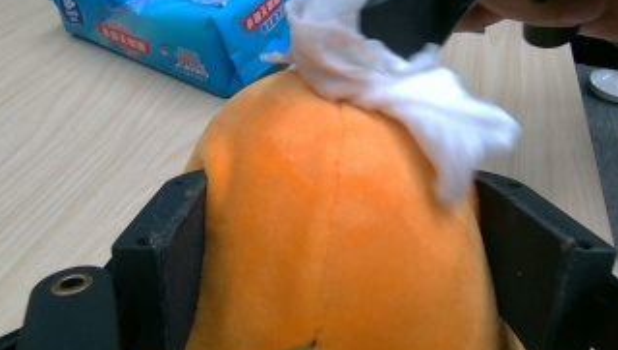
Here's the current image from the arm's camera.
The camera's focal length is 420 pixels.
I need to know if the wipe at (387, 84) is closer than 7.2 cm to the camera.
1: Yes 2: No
2
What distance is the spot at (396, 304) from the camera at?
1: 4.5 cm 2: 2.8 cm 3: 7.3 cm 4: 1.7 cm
3
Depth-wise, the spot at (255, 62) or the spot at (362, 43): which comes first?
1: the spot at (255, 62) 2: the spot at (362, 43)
2
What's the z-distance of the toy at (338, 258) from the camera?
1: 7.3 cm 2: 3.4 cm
1
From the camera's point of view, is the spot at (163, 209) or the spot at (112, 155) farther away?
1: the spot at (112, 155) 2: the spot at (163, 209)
1
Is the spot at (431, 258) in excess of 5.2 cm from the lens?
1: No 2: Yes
2
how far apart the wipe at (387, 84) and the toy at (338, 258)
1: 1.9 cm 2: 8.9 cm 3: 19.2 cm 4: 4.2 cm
4
